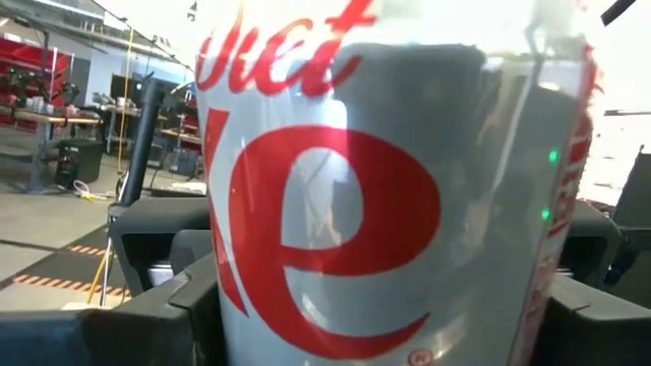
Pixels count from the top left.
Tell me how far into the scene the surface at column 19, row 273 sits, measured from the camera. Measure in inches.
85.5 in.
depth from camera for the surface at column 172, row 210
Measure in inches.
5.2 in.
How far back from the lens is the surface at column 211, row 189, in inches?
2.4 in.
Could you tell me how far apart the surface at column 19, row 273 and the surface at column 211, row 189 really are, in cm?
298.8 cm.
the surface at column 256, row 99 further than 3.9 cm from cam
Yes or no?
Yes.
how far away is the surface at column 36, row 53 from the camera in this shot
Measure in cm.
397.6 cm.
